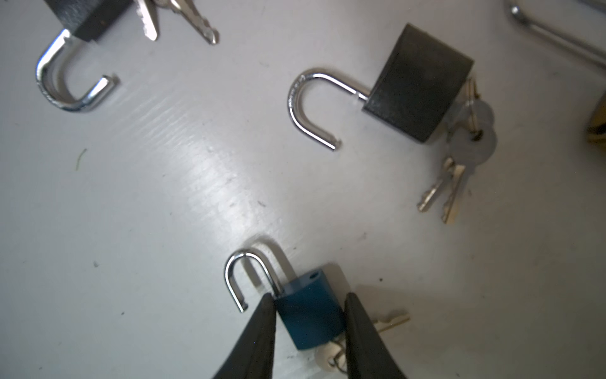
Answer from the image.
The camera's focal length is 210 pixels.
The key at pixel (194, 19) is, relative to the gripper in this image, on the left.
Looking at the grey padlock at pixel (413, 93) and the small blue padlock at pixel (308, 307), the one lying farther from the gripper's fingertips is the grey padlock.
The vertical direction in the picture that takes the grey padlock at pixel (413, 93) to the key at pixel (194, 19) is up.
